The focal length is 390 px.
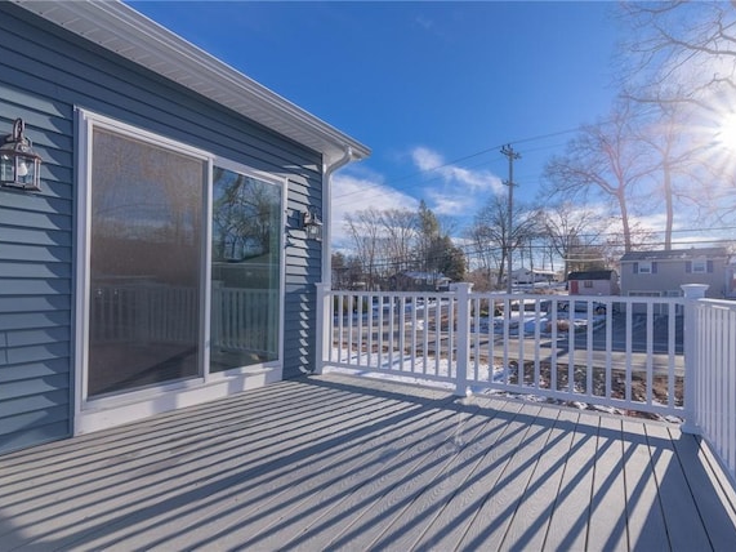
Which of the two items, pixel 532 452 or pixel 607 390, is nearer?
pixel 532 452

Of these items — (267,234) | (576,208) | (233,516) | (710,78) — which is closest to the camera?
(233,516)

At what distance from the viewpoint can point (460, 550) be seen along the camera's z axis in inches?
53.7

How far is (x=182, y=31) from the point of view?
366cm

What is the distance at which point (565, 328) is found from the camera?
13219 millimetres

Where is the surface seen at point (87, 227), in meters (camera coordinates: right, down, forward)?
(-1.69, -0.29, 2.41)

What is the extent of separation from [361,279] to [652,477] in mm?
22621

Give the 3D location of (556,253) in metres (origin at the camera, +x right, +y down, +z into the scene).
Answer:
(12.60, -1.51, 25.33)

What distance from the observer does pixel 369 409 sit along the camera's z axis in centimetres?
286

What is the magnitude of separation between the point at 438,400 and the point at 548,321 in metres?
13.8

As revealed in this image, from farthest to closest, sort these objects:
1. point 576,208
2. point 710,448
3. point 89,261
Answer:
point 576,208
point 89,261
point 710,448

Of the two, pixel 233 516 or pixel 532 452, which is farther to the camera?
pixel 532 452

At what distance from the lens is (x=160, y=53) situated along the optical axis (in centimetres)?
253

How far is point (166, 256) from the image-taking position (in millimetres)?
2817

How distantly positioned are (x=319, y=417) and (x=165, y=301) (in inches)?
53.6

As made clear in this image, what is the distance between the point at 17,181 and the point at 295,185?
2138 mm

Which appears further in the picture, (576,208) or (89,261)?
(576,208)

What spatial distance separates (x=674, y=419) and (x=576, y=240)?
22938 mm

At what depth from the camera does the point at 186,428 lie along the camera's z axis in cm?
248

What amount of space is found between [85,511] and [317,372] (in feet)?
8.12

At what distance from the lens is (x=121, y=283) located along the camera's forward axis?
8.47 ft

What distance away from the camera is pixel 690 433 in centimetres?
233

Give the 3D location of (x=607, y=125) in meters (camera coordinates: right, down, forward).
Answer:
(9.54, -5.96, 14.98)
